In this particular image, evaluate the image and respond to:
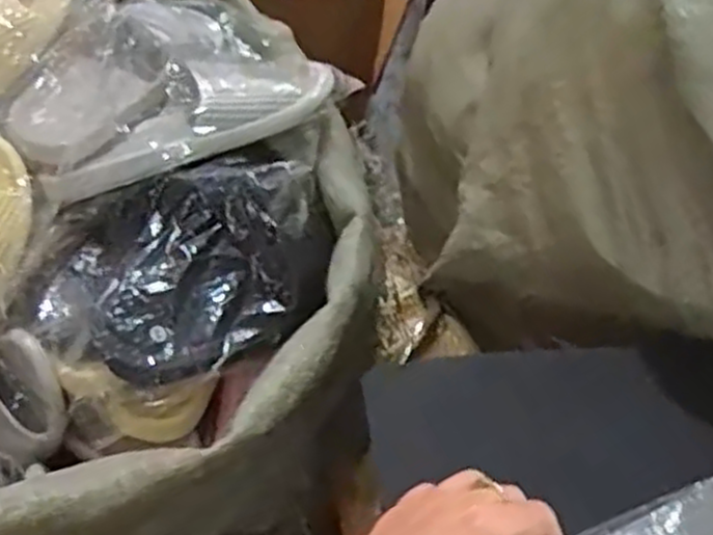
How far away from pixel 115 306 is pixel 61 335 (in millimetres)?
55

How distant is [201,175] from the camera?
0.71m

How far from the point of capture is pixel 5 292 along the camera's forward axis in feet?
2.19

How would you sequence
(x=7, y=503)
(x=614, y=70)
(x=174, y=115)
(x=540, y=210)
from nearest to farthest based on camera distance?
1. (x=7, y=503)
2. (x=614, y=70)
3. (x=540, y=210)
4. (x=174, y=115)

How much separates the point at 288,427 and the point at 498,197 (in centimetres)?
23.6

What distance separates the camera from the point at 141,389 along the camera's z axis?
637 millimetres

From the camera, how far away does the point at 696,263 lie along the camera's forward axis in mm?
535

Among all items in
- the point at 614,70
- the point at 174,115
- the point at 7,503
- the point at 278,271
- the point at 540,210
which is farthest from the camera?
the point at 174,115

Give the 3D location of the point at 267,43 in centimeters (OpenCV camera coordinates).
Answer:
(-9.6, -23.9, 88.0)

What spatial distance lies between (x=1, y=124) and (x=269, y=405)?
0.36 metres

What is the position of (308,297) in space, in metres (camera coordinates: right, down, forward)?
(-0.041, 0.026, 0.705)

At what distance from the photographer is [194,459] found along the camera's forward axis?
524 mm

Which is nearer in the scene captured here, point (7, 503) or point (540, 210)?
point (7, 503)

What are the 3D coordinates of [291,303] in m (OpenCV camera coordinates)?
(-0.056, 0.031, 0.695)

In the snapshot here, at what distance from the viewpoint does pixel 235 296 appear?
0.68 meters

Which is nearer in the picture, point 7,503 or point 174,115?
point 7,503

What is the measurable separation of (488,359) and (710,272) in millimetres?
142

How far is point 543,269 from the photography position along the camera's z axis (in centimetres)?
63.3

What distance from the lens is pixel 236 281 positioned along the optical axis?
0.68 metres

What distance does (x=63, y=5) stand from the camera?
2.419ft

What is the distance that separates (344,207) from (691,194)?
0.29m

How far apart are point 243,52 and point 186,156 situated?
21.7cm

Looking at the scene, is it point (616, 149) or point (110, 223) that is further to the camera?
point (110, 223)
